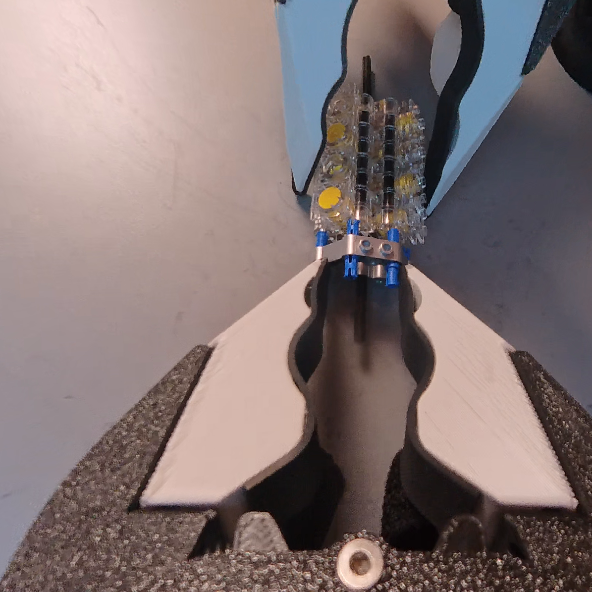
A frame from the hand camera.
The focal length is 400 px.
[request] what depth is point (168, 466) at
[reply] 72 millimeters
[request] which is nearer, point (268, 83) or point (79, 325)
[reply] point (79, 325)
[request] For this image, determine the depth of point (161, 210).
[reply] 165 millimeters
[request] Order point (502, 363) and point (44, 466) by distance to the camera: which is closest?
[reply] point (502, 363)
